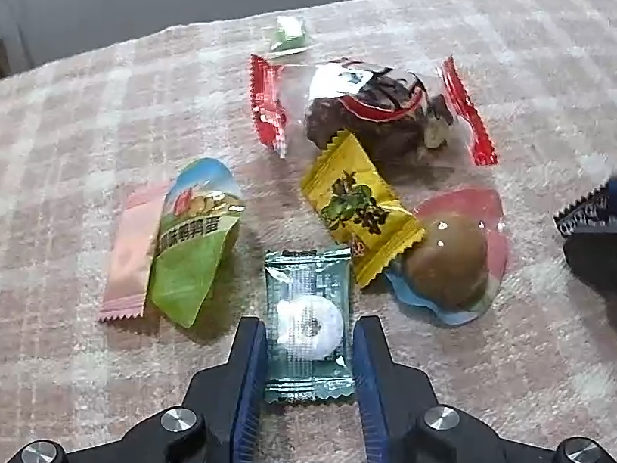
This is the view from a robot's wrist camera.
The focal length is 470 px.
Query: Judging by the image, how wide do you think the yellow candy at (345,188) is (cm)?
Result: ~2.3 cm
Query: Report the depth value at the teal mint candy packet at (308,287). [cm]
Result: ~13.4 cm
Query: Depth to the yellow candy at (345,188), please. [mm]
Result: ~146 mm
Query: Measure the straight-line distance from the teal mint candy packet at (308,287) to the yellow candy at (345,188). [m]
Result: ~0.034 m
